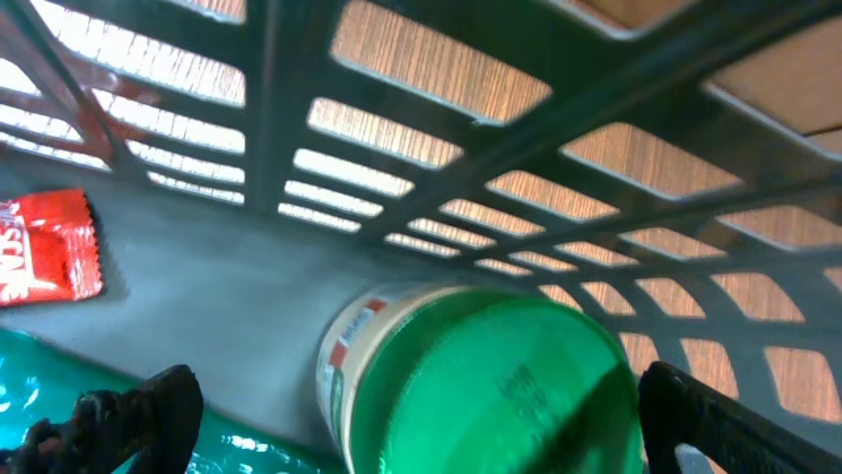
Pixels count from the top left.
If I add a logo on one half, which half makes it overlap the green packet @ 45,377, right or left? Left.
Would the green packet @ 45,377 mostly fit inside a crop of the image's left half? Yes.
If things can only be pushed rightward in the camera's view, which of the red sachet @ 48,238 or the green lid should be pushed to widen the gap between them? The green lid.
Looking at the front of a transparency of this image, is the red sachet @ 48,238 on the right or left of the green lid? Left.
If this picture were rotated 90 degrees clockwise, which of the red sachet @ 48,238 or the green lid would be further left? The green lid.
